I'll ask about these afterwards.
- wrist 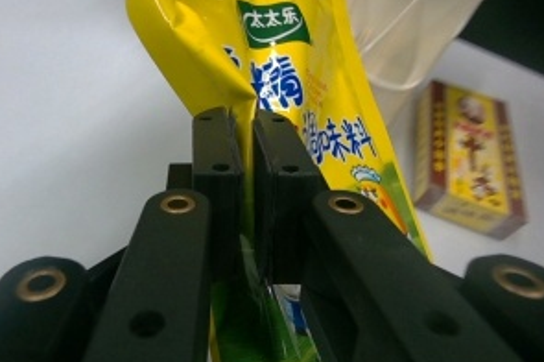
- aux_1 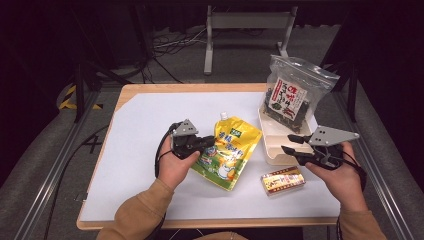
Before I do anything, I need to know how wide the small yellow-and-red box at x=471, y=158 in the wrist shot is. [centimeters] 6.5 centimeters
